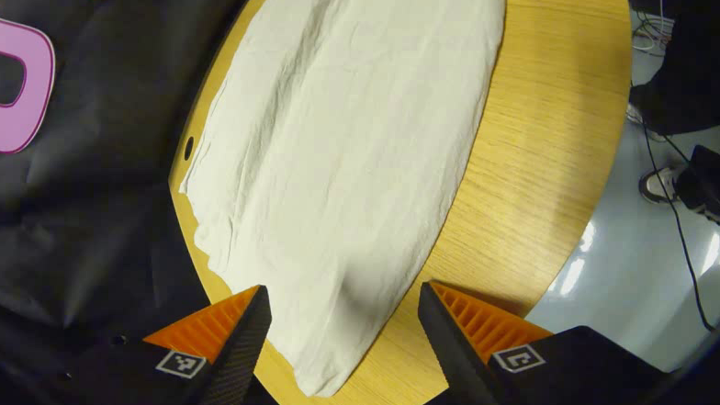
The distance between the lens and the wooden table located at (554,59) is 10.7 centimeters.
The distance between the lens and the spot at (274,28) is 31.7 centimeters.
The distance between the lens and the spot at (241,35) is 45.5 centimeters.
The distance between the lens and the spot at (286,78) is 24.3 centimeters.
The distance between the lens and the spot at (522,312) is 11.5 centimeters.
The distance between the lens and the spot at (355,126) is 19.4 centimeters.
